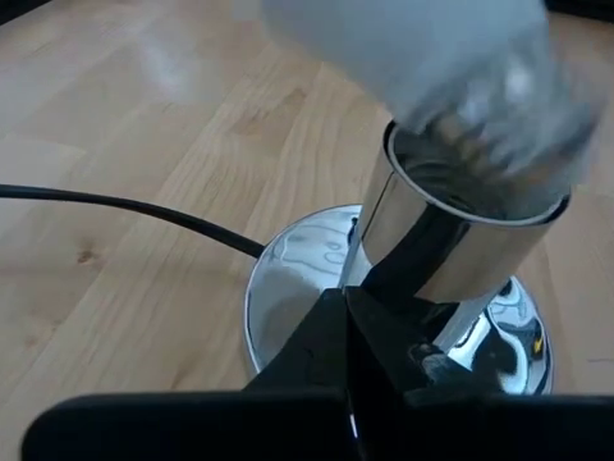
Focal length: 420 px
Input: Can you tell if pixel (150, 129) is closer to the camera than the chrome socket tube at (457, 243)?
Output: No.
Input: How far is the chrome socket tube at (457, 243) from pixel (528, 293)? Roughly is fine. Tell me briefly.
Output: My estimate is 0.10 m.
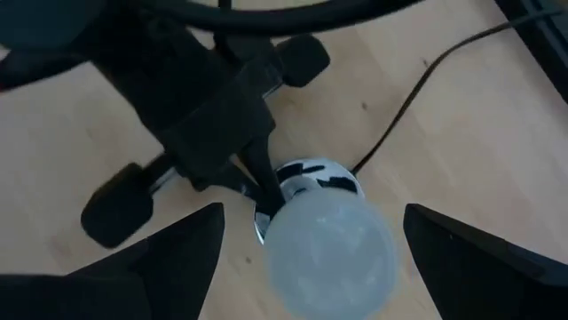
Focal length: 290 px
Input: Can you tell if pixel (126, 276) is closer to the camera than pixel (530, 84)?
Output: Yes.
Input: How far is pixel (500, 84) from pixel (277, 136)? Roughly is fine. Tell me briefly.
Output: My estimate is 0.21 m.
